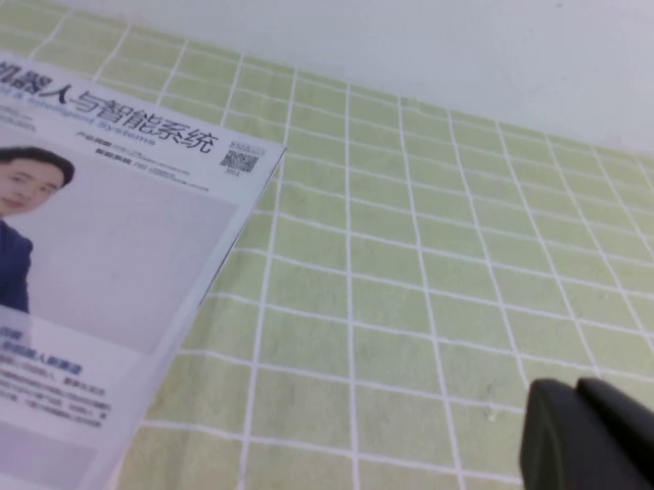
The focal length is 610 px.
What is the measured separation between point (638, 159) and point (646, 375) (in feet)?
1.06

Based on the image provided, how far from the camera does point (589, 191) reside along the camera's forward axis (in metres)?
0.53

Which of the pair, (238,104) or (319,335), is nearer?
(319,335)

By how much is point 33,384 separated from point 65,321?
3.6 centimetres

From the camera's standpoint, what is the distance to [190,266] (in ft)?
1.08

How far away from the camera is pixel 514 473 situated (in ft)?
0.94

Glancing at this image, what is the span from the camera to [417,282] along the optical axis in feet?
1.23

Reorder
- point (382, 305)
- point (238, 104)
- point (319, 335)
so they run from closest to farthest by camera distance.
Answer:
1. point (319, 335)
2. point (382, 305)
3. point (238, 104)

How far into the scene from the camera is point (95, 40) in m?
0.50

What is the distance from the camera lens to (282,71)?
0.55 metres

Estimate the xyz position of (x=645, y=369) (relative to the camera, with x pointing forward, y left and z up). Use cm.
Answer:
(36.8, -19.4, -6.9)

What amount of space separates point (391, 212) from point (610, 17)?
285mm

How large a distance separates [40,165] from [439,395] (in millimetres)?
259

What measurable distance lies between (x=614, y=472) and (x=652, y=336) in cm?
35.9

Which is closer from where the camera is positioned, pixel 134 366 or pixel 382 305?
pixel 134 366

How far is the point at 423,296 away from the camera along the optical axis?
1.201 feet

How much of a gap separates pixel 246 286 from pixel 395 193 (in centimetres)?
16.2

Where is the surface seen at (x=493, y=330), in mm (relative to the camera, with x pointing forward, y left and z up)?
(359, -102, -45)

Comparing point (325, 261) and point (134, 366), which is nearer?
point (134, 366)

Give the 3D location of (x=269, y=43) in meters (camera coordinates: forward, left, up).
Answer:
(0.554, 0.044, 0.188)

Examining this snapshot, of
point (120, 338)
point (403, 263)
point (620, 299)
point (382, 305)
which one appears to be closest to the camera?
point (120, 338)

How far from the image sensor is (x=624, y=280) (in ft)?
1.44

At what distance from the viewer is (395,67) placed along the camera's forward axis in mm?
565
